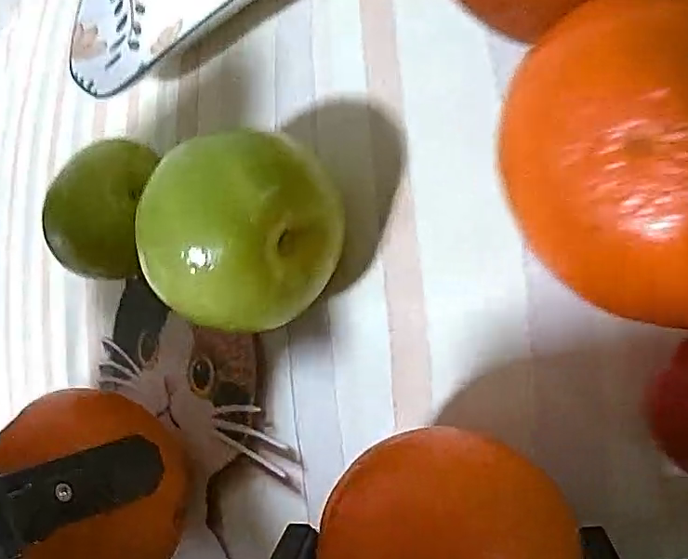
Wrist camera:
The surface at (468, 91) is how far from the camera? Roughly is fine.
about 14 centimeters

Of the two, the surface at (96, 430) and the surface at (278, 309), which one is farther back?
the surface at (96, 430)

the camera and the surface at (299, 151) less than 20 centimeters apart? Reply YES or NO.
YES

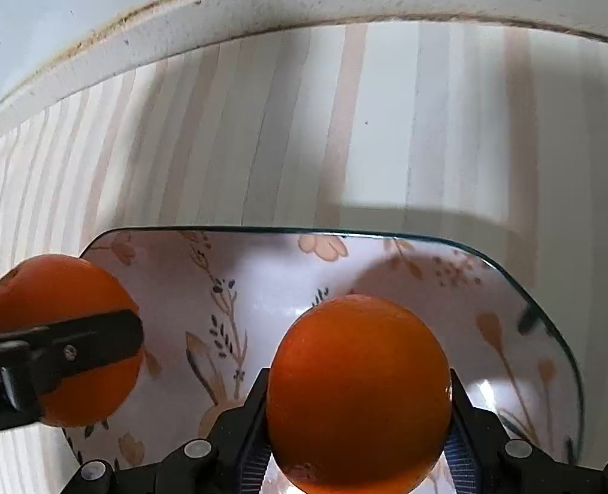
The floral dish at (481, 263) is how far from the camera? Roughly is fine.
about 11 centimeters

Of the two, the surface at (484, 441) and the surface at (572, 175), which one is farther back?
the surface at (572, 175)

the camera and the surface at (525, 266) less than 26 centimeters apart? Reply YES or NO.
YES

